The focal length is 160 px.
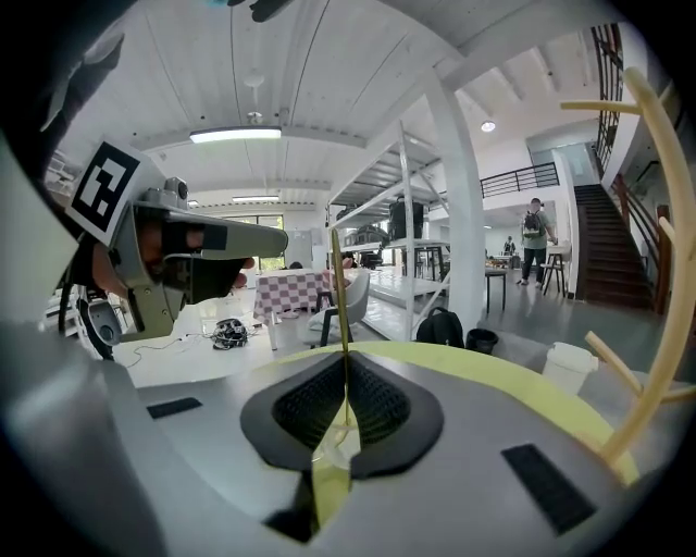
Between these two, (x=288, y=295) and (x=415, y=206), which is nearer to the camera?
(x=415, y=206)

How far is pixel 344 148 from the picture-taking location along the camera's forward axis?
2.566 meters

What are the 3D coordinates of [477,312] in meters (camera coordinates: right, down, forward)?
(1.169, 0.351, 1.258)

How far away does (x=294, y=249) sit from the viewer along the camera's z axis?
5069mm

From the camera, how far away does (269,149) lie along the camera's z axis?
231.0 cm

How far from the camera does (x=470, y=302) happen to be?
1173 millimetres

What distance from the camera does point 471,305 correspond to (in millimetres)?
1183

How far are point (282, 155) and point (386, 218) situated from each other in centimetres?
230.3

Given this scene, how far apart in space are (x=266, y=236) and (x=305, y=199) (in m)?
5.137

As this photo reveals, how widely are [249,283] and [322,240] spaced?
2815mm

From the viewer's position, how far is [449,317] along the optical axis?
1.039m

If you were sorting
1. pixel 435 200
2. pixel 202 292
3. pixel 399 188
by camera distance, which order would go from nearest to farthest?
1. pixel 202 292
2. pixel 399 188
3. pixel 435 200

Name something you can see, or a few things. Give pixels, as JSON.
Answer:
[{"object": "thin gold spoon", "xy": [340, 306]}]

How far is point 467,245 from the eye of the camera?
44.93 inches

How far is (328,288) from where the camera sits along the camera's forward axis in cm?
167.6

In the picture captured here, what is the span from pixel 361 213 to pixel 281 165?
94.16 inches

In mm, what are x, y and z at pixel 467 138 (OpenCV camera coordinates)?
(1044, -1207, 1023)

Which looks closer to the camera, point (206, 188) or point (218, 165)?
point (218, 165)
